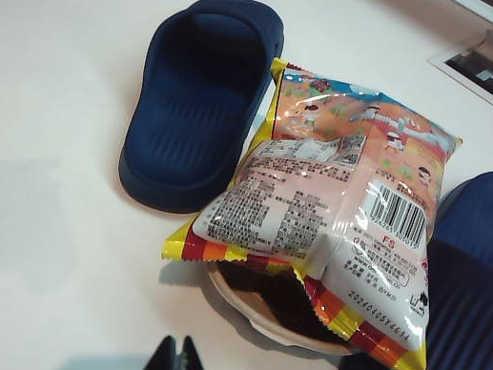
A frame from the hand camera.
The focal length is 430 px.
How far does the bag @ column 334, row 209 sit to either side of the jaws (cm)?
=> It comes to 6.5 cm right.
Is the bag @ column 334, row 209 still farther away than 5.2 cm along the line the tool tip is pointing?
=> yes
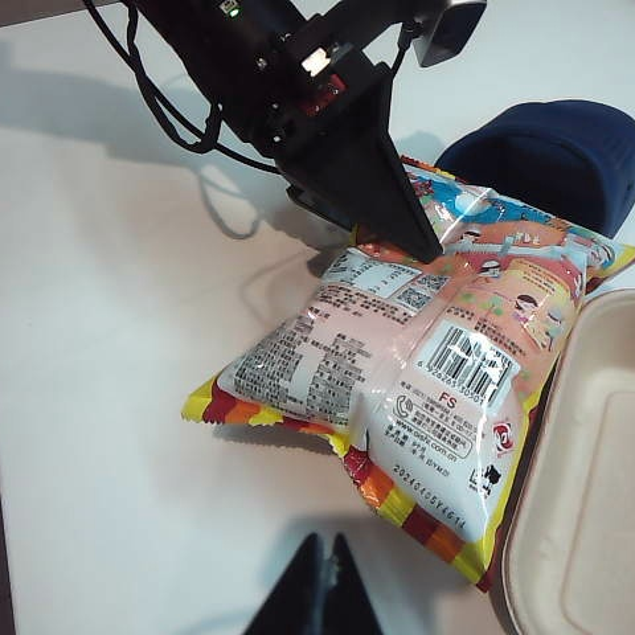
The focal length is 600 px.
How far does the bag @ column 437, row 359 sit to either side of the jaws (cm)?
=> It comes to 2.8 cm right.
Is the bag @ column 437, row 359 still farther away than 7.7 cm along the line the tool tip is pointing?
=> yes
